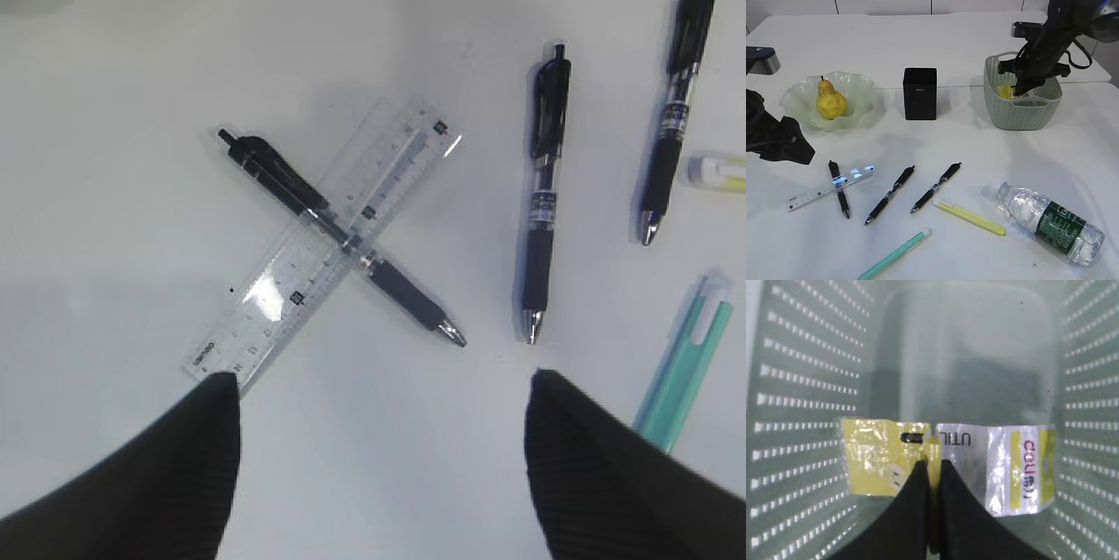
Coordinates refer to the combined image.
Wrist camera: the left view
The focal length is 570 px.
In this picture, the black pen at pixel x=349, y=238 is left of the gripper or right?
Left
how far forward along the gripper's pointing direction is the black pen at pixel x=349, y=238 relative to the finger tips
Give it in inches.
Around 6 inches
